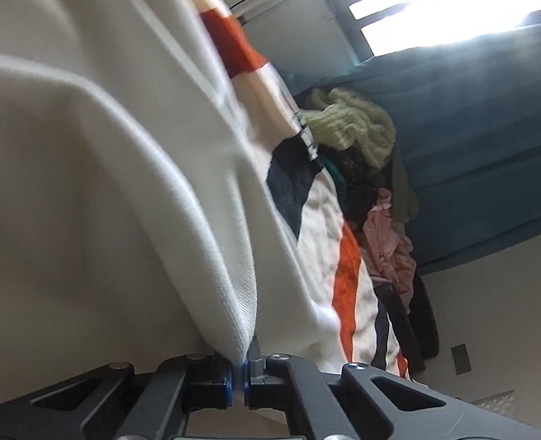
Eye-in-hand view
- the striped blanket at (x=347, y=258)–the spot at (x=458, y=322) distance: 6 ft
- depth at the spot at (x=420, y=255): 7 ft
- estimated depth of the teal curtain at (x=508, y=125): 5 ft
